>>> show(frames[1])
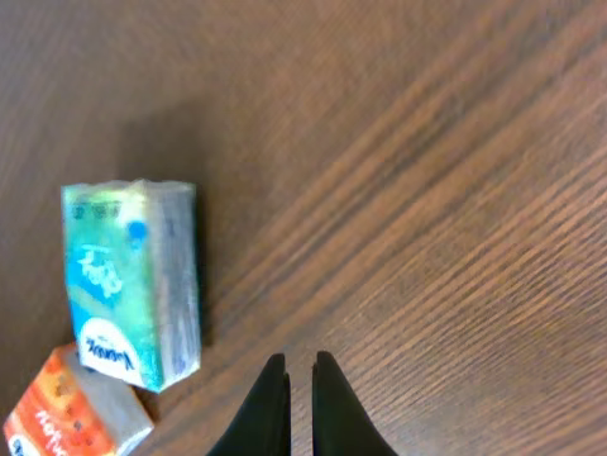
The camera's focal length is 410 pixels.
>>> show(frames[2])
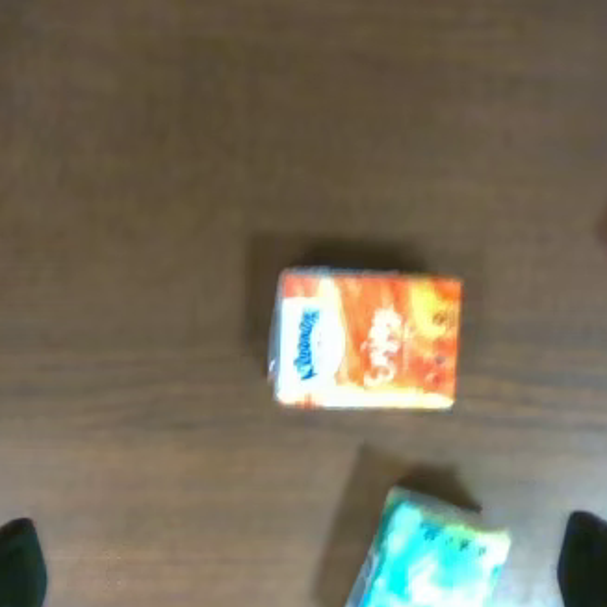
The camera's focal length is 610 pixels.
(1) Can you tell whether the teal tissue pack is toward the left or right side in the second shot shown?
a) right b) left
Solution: a) right
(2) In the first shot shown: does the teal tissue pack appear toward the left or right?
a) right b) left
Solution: b) left
